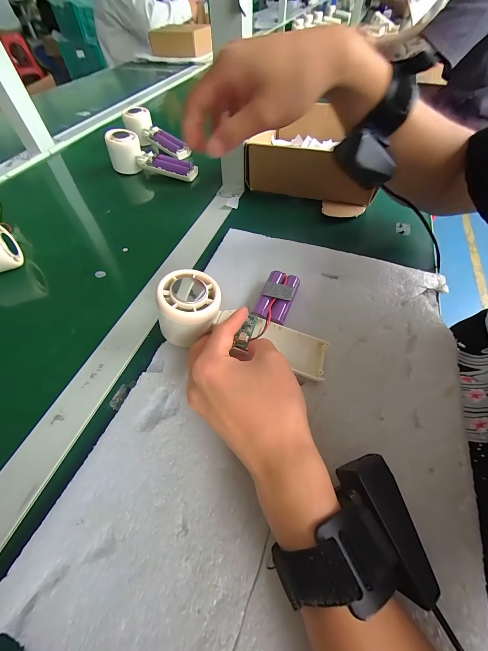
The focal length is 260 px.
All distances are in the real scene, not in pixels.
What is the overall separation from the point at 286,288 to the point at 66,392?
9.38 inches

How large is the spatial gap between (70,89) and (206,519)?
1.550 metres

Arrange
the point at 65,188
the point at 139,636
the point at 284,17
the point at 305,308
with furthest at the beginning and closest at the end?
the point at 284,17
the point at 65,188
the point at 305,308
the point at 139,636

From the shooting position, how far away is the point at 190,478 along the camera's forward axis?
0.647ft

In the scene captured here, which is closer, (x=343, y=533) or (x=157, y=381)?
(x=343, y=533)

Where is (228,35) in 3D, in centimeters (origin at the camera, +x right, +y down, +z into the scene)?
(-1.9, -36.1, 32.6)

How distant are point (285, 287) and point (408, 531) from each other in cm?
21.4

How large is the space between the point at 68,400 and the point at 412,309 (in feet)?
1.182

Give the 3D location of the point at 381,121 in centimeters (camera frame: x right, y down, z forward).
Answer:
(12.4, -18.4, 23.6)

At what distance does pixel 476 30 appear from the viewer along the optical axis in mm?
775

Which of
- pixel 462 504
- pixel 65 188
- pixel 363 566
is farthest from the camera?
pixel 65 188

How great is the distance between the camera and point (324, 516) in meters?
0.130

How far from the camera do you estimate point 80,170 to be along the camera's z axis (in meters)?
0.595

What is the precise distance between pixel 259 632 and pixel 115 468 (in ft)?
0.443

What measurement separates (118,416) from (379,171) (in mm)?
331

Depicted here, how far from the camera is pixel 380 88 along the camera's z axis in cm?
22.1

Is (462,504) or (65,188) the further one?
(65,188)

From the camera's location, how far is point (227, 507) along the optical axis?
184mm

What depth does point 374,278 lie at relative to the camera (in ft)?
1.034

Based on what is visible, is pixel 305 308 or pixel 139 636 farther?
pixel 305 308

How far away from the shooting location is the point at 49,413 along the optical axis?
23.4 centimetres

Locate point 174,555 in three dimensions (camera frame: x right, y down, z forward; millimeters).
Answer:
(-45, 150, 171)

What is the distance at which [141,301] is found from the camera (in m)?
0.310
